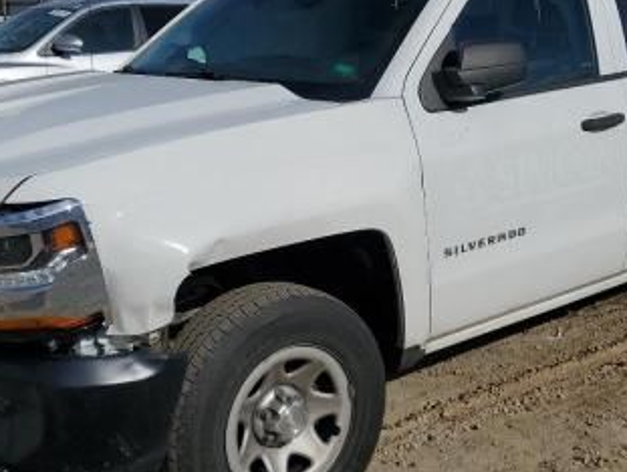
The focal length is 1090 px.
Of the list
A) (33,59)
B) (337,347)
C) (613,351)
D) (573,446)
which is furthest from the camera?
(33,59)

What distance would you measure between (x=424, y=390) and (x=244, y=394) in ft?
5.41

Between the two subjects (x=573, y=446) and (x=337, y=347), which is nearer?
(x=337, y=347)

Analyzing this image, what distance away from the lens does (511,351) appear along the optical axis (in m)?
5.23

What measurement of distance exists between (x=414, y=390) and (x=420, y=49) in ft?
5.41

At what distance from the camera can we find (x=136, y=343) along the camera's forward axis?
3.11 metres

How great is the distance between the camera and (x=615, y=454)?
4.11m

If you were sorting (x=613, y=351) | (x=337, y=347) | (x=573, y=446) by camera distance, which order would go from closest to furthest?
(x=337, y=347), (x=573, y=446), (x=613, y=351)

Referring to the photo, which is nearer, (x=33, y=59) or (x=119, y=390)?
(x=119, y=390)

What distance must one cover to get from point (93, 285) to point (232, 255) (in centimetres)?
45

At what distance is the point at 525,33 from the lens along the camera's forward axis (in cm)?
433

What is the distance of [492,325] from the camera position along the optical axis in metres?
4.23

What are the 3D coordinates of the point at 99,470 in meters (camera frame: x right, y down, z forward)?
(-0.59, 0.65, 3.09)

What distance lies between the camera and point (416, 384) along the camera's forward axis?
489 centimetres

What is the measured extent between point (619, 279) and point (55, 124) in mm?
2543

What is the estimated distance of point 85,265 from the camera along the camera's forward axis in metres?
2.99

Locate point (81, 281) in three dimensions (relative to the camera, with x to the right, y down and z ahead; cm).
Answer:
(-62, 12, 299)

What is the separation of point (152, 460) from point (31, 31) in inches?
402

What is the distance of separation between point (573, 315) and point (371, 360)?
2.43m

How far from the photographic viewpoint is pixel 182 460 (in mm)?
3194

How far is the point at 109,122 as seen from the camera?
358cm

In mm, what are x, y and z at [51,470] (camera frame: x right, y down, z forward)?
(-724, 651, 3091)

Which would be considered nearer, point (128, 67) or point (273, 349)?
point (273, 349)
